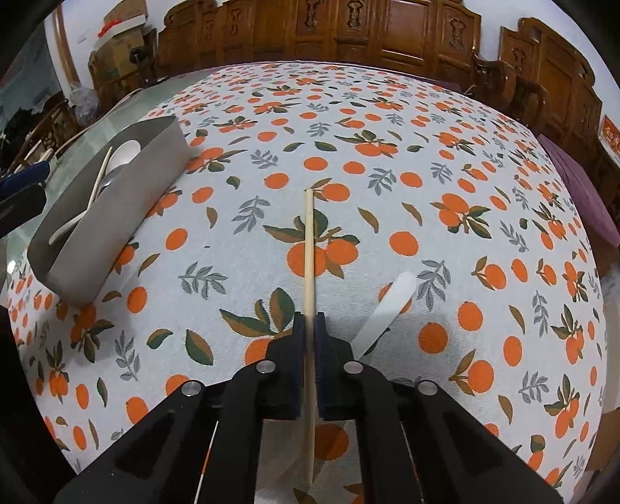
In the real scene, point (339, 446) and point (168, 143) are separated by 27 centimeters, point to point.
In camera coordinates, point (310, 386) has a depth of 11 centimeters.
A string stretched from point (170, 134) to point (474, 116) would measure 47 centimeters.
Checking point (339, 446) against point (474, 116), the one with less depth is point (339, 446).
